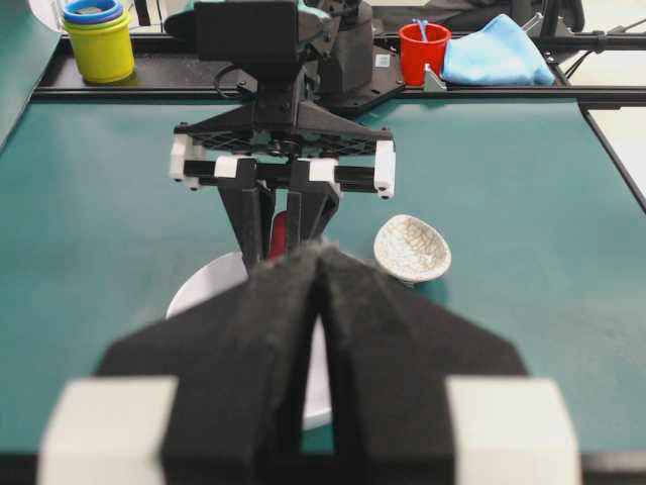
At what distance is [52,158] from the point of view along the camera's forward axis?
697mm

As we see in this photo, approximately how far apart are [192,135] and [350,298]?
0.344 metres

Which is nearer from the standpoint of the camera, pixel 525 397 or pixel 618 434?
pixel 525 397

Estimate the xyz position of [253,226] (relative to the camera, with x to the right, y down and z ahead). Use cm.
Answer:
(-3.6, -0.7, 40.1)

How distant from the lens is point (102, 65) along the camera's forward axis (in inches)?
32.30

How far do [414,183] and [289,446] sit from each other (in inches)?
23.34

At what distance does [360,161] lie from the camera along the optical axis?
697 millimetres

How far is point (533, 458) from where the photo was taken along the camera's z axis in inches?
2.20

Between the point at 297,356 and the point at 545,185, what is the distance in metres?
0.628

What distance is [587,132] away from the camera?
2.452 feet

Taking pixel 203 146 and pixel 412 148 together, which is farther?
pixel 412 148

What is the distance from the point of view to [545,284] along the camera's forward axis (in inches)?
21.59

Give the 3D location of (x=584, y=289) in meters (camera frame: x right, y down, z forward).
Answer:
(0.232, 0.044, 0.544)

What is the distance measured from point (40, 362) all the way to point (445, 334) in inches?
18.51

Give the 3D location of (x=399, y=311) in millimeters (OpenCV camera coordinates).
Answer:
(11, 9, 78)

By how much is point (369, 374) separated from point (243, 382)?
0.013 metres

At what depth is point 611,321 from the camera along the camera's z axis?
20.31 inches

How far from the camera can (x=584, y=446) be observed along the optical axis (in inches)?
16.96

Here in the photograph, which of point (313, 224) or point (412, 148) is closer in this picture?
point (313, 224)

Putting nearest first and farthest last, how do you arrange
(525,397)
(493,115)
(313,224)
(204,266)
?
(525,397), (313,224), (204,266), (493,115)

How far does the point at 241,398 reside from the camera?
0.061m

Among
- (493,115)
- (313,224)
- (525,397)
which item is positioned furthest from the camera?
(493,115)

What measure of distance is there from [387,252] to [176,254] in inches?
7.40
